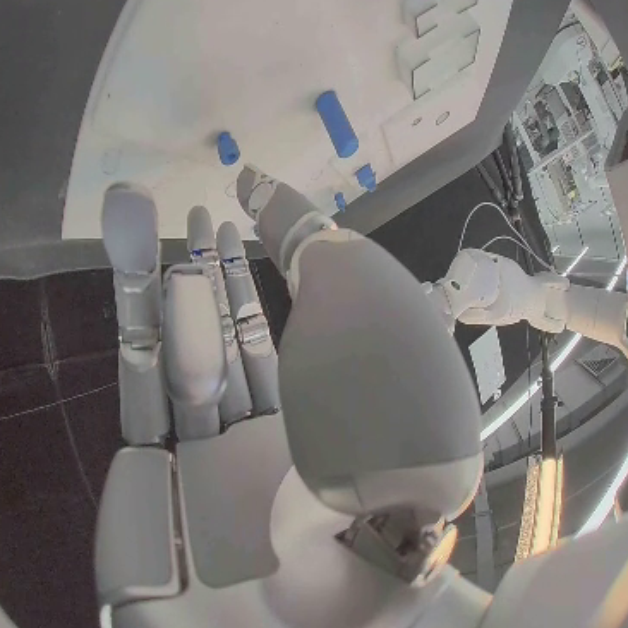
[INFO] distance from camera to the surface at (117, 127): 79 millimetres
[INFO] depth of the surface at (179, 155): 126 millimetres
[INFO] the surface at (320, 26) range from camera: 88 millimetres
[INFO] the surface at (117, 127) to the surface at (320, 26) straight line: 126 millimetres
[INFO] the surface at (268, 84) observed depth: 113 millimetres
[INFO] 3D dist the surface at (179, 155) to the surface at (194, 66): 60 millimetres
